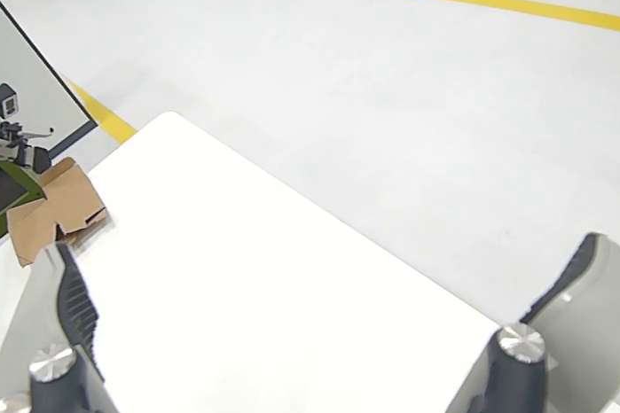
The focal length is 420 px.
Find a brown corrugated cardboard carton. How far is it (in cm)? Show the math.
Location: (72, 206)
Endpoints: (10, 232), (92, 184)
Size in the image = √((92 − 10)² + (232 − 184)²) = 95 px
Physical size ≈ 16.2 cm
Depth = focal length × physical size / size in the image = 420 × 16.2 / 95 = 71.6 cm
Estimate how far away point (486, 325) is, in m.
0.43
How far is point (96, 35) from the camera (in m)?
2.78
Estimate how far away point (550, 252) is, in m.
1.09
